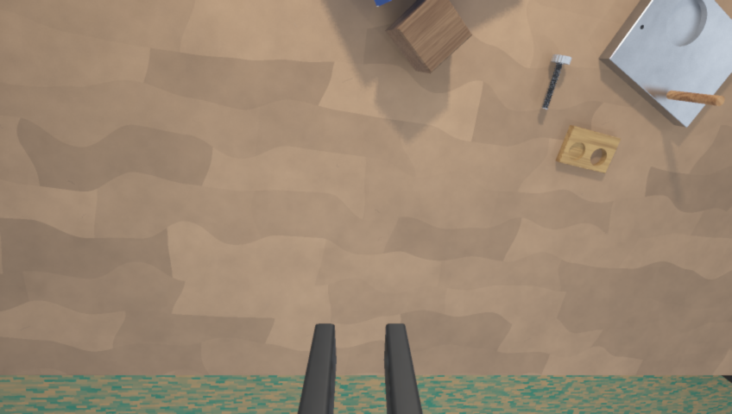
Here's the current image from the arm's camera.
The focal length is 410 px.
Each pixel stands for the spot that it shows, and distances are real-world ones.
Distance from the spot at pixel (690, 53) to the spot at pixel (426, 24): 12.5 inches
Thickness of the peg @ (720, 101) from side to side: 0.4 inches
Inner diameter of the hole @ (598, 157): 0.9 inches
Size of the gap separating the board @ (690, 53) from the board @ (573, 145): 2.0 inches
